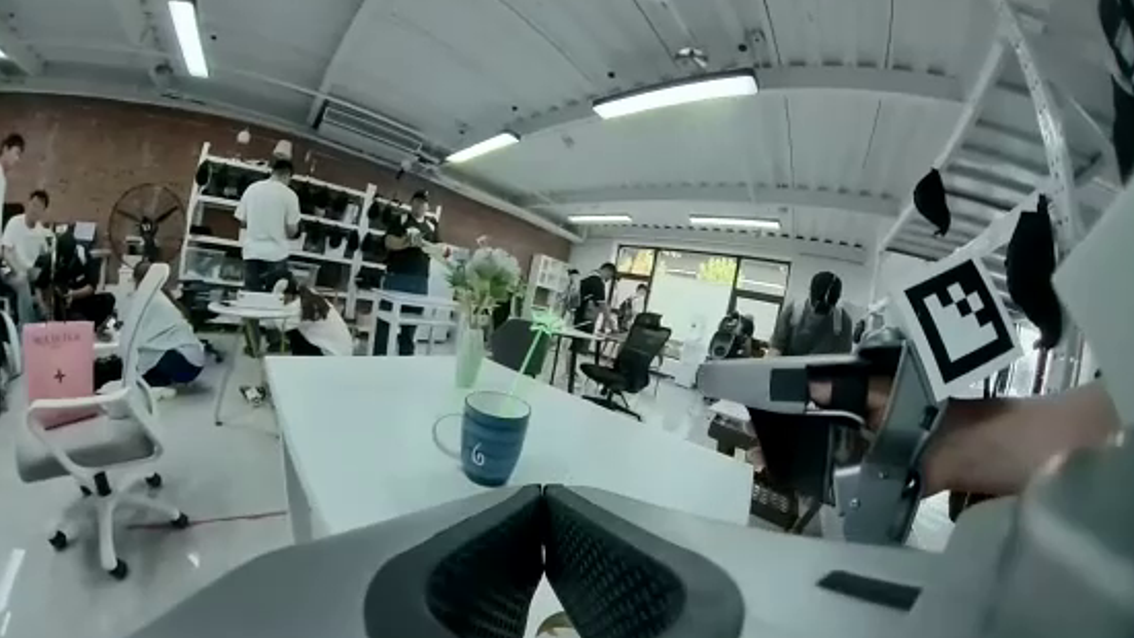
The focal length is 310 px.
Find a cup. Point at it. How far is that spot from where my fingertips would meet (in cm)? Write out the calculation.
Where the fingertips would meet: pixel (566, 479), depth: about 11.0 cm
Cup: pixel (492, 435), depth: about 37.2 cm
Forward = object depth - fingertip depth = 37.2 - 11.0 = 26.2 cm
Right of the fingertips: about -7.2 cm
Down from the fingertips: about 6.9 cm
Distance = sqrt(forward^2 + right^2 + down^2) = sqrt(26.2^2 + (-7.2)^2 + 6.9^2) = 28.0 cm
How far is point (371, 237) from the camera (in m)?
4.286
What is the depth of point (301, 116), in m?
3.330
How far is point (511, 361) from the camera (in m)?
2.636
